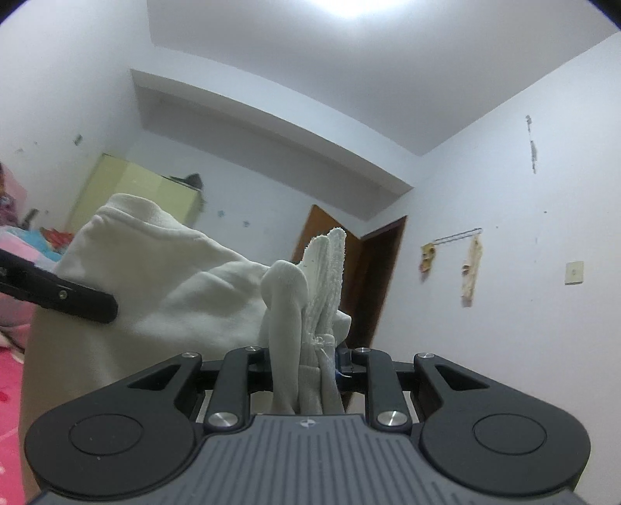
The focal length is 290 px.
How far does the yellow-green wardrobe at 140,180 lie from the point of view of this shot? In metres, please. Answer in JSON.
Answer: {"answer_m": 2.00}
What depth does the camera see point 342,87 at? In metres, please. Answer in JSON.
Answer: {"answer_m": 1.87}
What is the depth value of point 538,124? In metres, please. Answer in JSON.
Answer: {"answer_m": 1.03}
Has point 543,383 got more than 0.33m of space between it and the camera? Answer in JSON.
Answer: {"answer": true}
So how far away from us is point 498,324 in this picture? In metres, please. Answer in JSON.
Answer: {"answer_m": 1.03}
